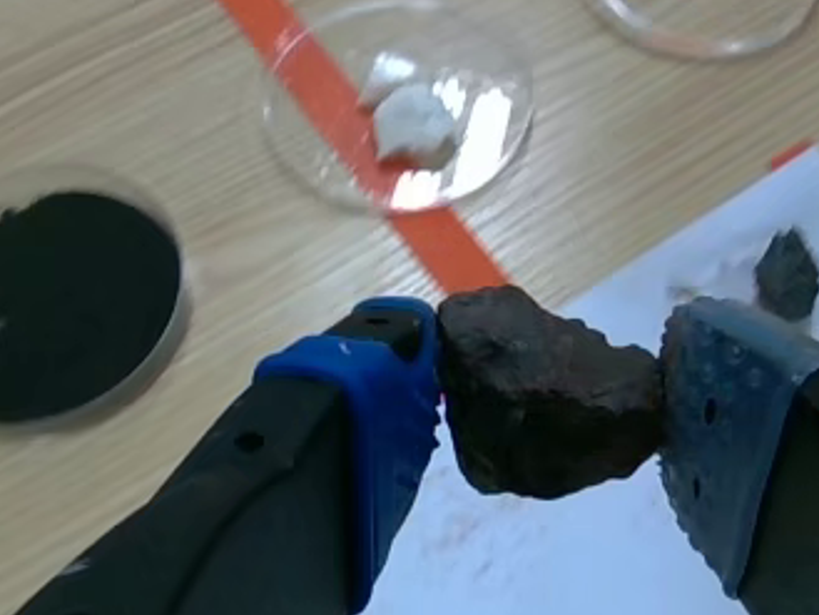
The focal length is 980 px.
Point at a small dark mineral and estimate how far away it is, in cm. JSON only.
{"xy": [556, 412], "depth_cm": 12.9}
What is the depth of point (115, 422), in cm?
28.1
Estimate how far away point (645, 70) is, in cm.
34.2
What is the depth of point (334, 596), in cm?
12.1
